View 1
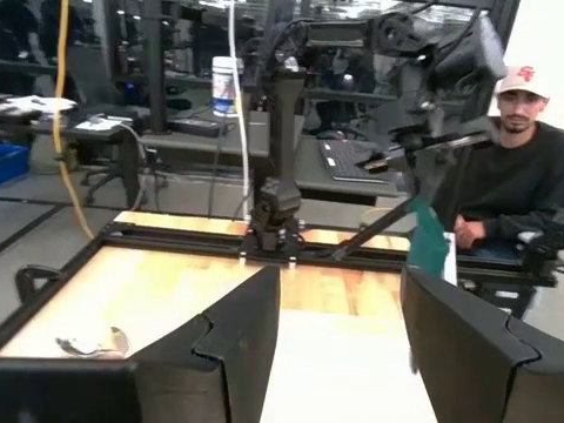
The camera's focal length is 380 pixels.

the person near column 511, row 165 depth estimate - 1.43 meters
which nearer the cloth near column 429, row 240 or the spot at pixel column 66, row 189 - the cloth near column 429, row 240
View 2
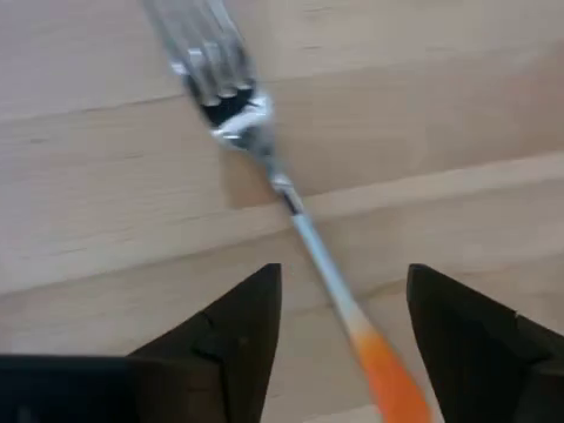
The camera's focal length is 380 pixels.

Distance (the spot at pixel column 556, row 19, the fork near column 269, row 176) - 0.15 meters
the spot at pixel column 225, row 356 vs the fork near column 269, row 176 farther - the fork near column 269, row 176
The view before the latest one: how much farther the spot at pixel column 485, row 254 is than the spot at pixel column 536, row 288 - 0.61 meters
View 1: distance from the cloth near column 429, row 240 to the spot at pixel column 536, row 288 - 0.55 meters
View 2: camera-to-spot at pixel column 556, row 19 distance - 0.17 meters
